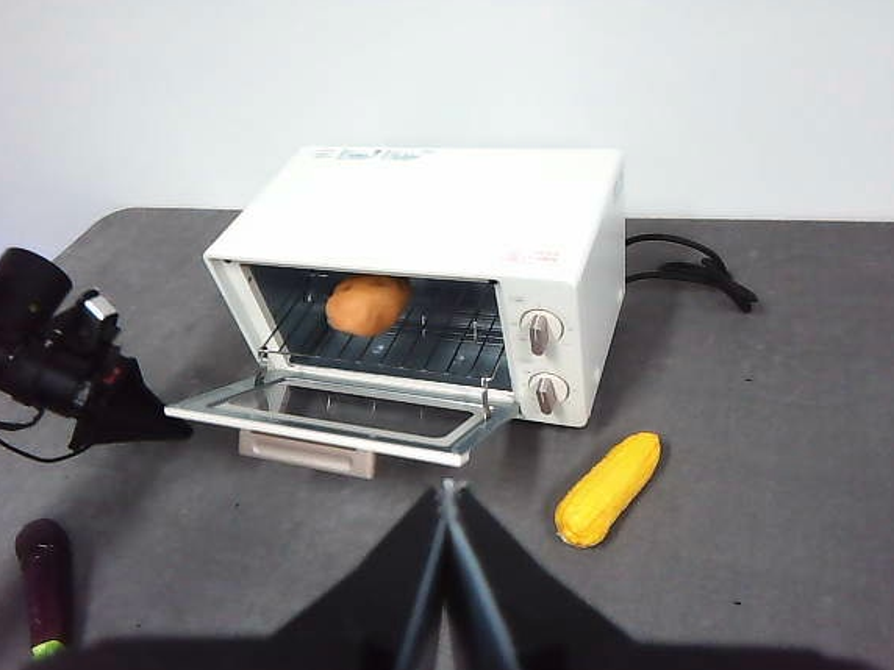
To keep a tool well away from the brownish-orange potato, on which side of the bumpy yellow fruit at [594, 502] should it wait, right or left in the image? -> right
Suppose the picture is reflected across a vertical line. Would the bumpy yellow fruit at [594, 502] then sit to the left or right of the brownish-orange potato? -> left
